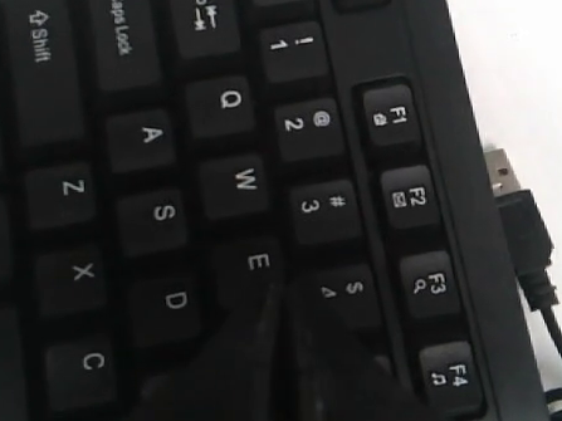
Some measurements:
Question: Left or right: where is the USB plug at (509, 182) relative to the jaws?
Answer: right

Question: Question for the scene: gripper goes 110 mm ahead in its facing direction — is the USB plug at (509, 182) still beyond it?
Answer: no

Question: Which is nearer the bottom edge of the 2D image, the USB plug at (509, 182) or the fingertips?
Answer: the fingertips

